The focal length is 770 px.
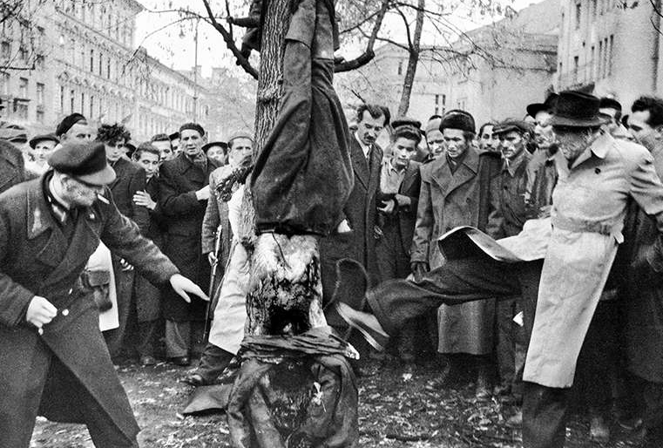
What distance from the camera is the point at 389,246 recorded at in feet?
25.9

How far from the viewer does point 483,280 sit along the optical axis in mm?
4969

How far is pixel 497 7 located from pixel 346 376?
983 cm

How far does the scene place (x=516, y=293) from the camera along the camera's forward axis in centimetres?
502

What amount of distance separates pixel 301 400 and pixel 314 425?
0.18 metres

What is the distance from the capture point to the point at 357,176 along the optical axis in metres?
7.26

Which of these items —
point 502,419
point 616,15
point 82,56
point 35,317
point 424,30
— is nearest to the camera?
point 35,317

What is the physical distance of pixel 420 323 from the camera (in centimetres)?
813

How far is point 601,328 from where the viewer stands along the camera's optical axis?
17.7 ft

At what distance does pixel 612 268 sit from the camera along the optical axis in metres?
4.91

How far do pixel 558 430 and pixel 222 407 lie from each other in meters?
2.61

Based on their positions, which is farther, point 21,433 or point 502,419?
point 502,419

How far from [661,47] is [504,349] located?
91.2ft

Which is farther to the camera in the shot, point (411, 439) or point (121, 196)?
point (121, 196)

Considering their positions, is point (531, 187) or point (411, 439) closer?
point (411, 439)

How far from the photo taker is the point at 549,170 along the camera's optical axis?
654 centimetres

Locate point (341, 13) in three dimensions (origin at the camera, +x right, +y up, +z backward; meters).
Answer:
(0.18, 3.89, -14.20)

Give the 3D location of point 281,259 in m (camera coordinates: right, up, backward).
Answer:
(-0.32, -0.23, -4.93)

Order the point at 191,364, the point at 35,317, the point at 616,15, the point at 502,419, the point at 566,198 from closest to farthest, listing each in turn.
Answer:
the point at 35,317 → the point at 566,198 → the point at 502,419 → the point at 191,364 → the point at 616,15

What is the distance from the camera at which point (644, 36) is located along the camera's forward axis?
3264cm

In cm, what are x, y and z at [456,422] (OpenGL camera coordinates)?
(97, -154, -597)

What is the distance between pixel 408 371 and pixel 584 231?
11.0ft

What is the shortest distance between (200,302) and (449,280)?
385 cm
